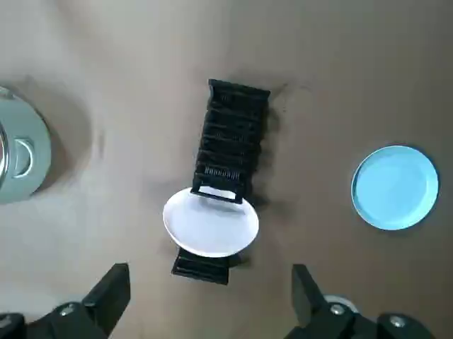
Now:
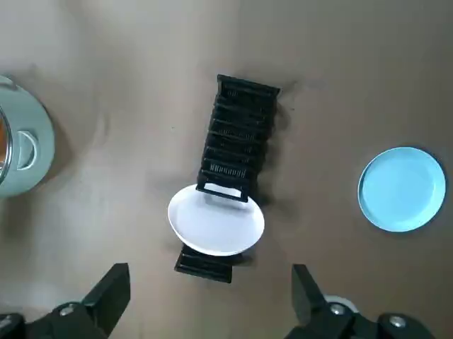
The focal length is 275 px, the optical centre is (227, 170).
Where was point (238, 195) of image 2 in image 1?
[233, 197]
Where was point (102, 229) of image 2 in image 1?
[99, 234]
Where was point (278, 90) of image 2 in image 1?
[268, 92]
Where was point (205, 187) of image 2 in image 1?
[200, 190]
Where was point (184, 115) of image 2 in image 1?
[178, 120]
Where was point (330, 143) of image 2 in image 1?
[322, 143]
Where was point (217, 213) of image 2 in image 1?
[212, 216]
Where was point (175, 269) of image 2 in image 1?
[172, 272]
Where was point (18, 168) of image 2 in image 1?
[14, 175]
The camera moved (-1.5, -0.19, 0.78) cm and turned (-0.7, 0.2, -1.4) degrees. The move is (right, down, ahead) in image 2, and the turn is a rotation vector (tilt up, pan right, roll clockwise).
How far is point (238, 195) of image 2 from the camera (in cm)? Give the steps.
In image 1: (233, 197)
Lens distortion: small
Corrected for the turn = (233, 197) rotated by (0.7, -0.2, 1.4) degrees = (231, 194)
Disparity in x = 231 - 238 = -7 px, too small to triangulate
Depth ≈ 56.3 cm
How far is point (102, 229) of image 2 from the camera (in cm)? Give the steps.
In image 1: (99, 234)
Lens distortion: small
Corrected for the turn = (99, 234) rotated by (0.7, -0.2, 1.4) degrees = (97, 227)
Disparity in x = 97 - 102 = -5 px, too small to triangulate
Depth ≈ 62.8 cm
